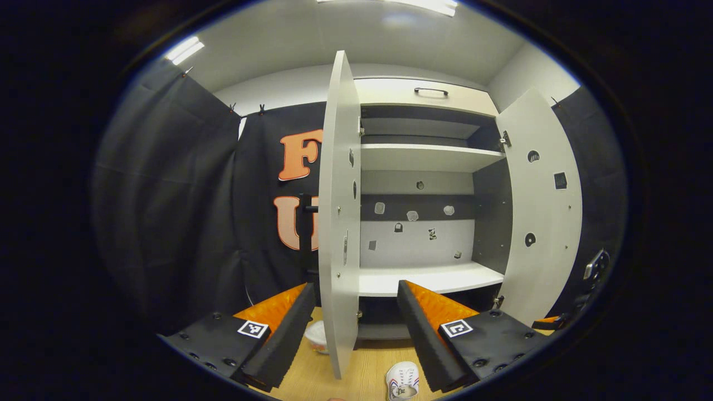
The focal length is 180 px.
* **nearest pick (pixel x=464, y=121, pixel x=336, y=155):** pixel x=336, y=155
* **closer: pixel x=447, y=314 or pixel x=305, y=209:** pixel x=447, y=314
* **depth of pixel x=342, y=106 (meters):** 0.26
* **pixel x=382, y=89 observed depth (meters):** 0.51
